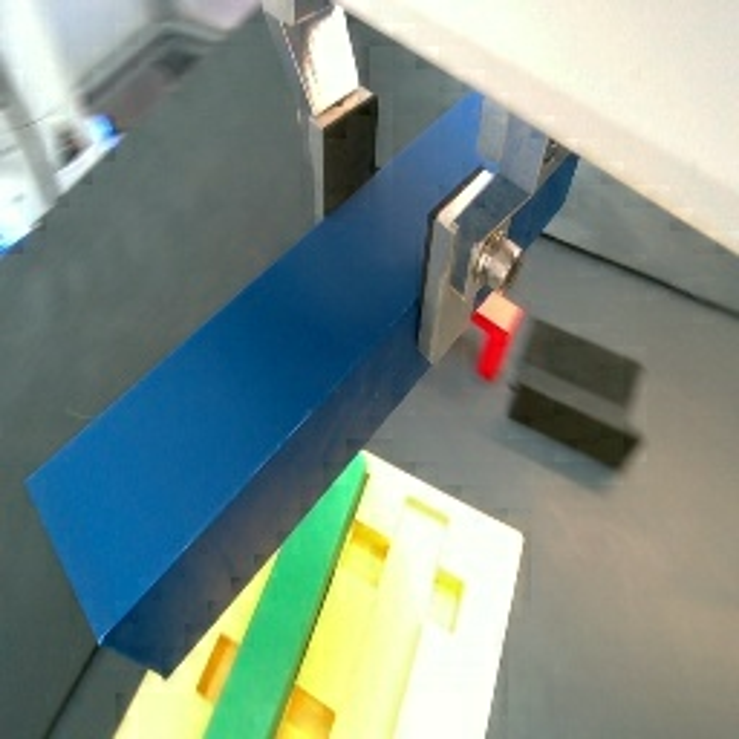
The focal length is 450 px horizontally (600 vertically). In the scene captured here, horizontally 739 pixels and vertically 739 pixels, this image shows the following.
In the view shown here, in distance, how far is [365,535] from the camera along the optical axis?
15.08 inches

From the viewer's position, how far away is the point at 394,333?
142mm

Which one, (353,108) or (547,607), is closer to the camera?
(353,108)

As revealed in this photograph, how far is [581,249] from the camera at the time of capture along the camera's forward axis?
597 millimetres

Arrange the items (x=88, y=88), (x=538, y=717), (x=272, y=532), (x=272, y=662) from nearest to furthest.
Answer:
1. (x=272, y=532)
2. (x=272, y=662)
3. (x=538, y=717)
4. (x=88, y=88)

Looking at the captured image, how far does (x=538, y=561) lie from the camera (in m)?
0.415

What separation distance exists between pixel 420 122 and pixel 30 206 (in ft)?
1.585

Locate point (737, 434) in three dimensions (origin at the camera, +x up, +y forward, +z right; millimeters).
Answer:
(-49, 475, 400)

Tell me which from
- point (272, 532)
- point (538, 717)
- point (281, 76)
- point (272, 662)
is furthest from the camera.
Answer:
point (281, 76)

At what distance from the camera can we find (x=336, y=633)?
0.335m

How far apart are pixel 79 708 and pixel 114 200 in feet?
1.062

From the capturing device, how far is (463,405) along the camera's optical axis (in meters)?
0.490

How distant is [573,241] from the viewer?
59.5cm

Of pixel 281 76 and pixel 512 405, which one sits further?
pixel 281 76

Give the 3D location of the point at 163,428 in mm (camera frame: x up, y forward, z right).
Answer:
(-11, 119, -52)

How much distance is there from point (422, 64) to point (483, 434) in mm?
408

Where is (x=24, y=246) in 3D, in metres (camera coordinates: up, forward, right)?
(0.076, 0.359, -0.270)

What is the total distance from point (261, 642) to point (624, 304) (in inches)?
20.05

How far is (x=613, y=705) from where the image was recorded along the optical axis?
1.191ft

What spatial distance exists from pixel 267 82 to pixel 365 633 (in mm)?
476

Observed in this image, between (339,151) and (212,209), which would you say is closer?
(339,151)

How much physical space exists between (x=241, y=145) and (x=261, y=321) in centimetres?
43.2

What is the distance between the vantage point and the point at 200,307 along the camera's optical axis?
46.7cm
